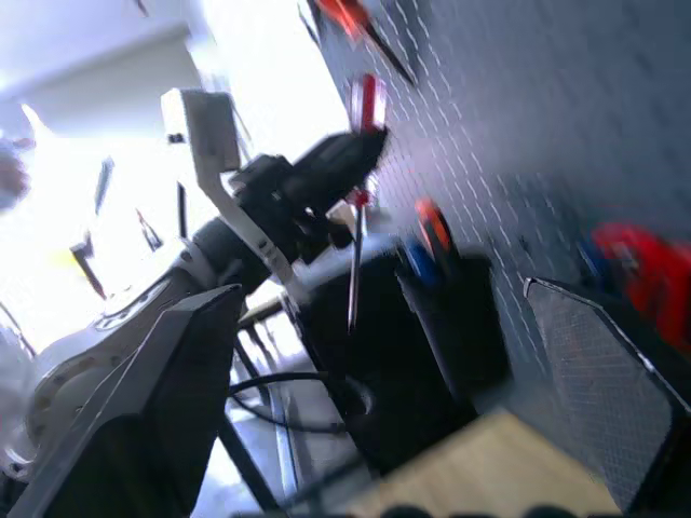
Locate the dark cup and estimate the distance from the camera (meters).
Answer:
(432, 336), 0.362 meters

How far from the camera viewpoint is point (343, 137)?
0.871 ft

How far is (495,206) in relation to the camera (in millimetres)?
367

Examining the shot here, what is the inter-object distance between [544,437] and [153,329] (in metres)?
0.537

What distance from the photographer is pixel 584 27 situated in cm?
21.7

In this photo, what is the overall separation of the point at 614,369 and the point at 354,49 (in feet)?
1.575

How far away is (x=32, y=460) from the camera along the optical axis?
209mm

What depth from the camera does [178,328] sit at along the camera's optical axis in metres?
0.078

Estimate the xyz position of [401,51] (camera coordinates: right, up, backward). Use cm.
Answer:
(5.7, 19.4, -39.5)

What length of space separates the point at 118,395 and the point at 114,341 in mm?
167

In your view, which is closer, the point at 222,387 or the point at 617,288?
the point at 222,387

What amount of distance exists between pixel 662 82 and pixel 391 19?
25.6cm

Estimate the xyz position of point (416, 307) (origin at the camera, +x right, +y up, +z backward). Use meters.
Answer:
(0.063, -0.040, -0.351)

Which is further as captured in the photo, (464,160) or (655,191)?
(464,160)

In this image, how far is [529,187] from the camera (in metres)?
0.314

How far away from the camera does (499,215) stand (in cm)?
36.7

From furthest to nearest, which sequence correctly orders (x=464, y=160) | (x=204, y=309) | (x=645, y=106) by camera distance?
1. (x=464, y=160)
2. (x=645, y=106)
3. (x=204, y=309)

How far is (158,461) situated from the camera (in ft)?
0.221
